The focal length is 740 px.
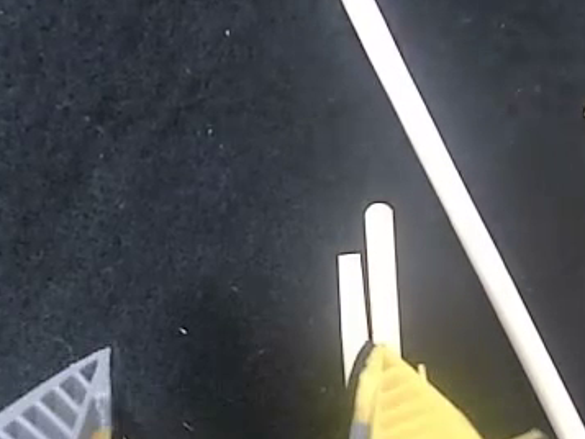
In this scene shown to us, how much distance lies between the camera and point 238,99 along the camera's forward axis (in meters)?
0.158

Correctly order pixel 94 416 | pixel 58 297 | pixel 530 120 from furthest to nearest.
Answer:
1. pixel 530 120
2. pixel 58 297
3. pixel 94 416

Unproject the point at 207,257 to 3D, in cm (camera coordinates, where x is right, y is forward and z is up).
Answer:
(-1.8, 15.5, -0.8)

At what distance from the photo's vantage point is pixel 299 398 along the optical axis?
156mm

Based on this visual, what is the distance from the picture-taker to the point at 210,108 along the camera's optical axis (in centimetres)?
15.7

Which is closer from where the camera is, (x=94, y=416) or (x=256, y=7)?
(x=94, y=416)

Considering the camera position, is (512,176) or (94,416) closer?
(94,416)

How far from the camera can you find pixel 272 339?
0.510 ft

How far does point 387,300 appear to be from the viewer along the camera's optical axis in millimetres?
160

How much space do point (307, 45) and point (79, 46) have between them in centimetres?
4.8

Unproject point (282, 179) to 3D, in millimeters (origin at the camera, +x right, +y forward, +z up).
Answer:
(-2, 159, 8)

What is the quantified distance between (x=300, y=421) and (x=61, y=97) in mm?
84

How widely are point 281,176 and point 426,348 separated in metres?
0.048

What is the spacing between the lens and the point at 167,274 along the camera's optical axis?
0.153m

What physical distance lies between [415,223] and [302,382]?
4.1cm

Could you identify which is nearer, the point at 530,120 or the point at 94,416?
the point at 94,416

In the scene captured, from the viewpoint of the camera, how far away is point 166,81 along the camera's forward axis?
0.156 metres

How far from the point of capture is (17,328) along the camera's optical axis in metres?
0.146

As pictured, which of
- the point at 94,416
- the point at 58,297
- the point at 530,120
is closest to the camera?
the point at 94,416

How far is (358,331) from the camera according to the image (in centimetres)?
15.9

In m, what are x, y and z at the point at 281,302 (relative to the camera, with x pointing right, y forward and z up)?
(-0.002, 0.157, -0.017)

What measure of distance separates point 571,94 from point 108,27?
0.327 feet

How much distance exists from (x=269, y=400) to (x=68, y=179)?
6.2cm
